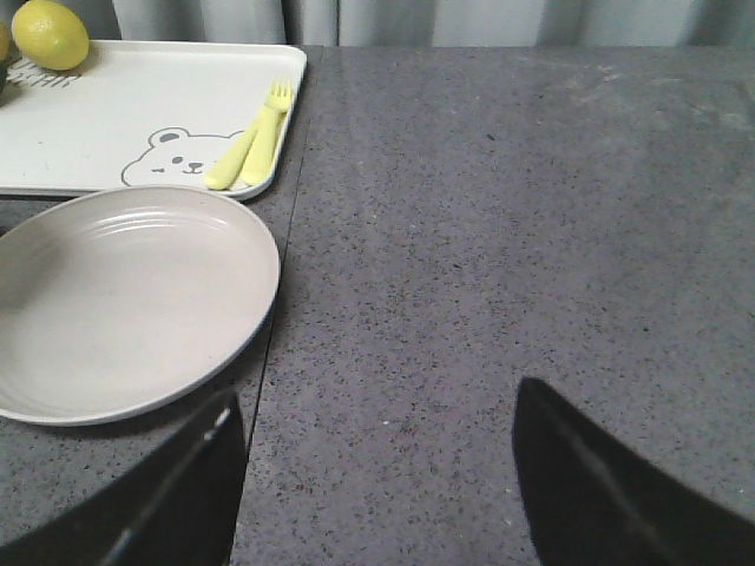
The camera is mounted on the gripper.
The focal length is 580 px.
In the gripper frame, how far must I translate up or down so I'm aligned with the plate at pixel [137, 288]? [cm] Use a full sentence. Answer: In the gripper's frame, the vertical correction needed to align with the plate at pixel [137, 288] is 7.8 centimeters down.
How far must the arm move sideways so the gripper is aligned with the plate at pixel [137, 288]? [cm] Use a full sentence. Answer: The arm's lateral step to align the jaws with the plate at pixel [137, 288] is 16.3 centimeters left.
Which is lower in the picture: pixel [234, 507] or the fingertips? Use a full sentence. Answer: In the picture, pixel [234, 507] appears lower than the fingertips.
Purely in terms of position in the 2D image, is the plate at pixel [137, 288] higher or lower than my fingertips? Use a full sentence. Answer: The plate at pixel [137, 288] is higher in the 2D image.
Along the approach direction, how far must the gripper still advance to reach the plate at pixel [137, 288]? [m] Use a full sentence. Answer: In the pointing direction, the distance still to close between the jaws and the plate at pixel [137, 288] is 0.262 meters.
